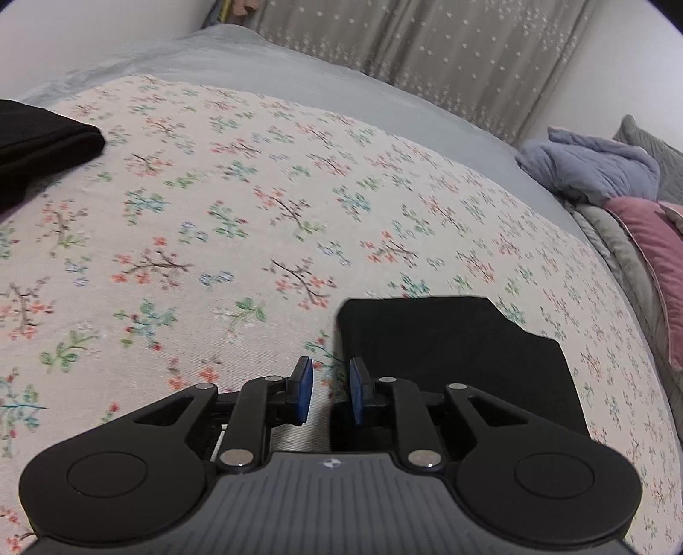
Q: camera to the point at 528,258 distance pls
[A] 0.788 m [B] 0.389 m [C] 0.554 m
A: B
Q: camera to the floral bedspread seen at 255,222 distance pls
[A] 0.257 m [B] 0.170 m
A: A
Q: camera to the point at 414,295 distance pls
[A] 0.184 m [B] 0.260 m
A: B
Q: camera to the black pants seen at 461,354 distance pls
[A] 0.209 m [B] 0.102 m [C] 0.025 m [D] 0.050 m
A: A
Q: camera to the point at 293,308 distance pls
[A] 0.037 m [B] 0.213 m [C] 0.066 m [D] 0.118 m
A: B
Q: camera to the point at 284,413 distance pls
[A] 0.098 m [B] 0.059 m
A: A
